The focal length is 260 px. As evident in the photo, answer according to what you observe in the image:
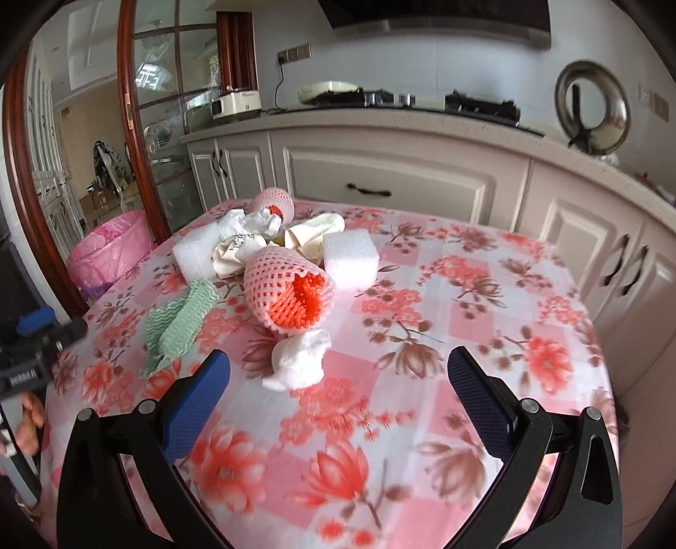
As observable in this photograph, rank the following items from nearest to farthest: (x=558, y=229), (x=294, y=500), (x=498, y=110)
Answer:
(x=294, y=500) < (x=558, y=229) < (x=498, y=110)

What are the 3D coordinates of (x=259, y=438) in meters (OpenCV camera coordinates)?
(-0.069, 0.135, 0.183)

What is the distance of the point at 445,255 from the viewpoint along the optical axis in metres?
0.376

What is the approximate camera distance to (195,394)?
0.251ft

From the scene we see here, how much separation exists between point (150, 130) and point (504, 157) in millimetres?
1647

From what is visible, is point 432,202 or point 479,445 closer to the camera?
point 479,445

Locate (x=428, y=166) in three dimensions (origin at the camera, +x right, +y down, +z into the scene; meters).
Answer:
(0.191, -0.245, 0.510)

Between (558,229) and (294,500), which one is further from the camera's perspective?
(558,229)

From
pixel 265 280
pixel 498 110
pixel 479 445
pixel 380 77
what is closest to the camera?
pixel 479 445

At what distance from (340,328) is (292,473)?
6.24 inches

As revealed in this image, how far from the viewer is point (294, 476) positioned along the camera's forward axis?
0.518 ft

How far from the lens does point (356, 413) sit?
0.201 meters

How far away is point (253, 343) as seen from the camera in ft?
0.871

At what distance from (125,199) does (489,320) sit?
2894 millimetres

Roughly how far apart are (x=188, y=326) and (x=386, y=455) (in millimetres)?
239

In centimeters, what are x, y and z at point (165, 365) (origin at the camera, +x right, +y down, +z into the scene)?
(-19.0, 9.4, 22.5)

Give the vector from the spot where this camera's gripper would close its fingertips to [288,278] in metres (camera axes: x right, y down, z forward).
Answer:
(-0.046, -0.037, 0.097)

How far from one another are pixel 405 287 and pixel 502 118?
56.3 centimetres

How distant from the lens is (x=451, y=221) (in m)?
0.471

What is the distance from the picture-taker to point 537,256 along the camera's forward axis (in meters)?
0.367

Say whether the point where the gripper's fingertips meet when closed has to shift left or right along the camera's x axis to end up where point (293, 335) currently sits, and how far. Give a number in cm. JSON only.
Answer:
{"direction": "left", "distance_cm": 4.5}

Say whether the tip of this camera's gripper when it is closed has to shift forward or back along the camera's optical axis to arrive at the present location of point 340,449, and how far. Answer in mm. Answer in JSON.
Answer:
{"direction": "forward", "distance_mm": 47}

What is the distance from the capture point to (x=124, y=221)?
498 mm

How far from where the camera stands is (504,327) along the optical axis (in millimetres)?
258

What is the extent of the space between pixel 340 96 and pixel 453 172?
1.702 feet

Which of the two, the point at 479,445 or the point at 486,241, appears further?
the point at 486,241

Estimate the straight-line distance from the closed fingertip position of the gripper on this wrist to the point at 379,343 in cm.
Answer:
13.8
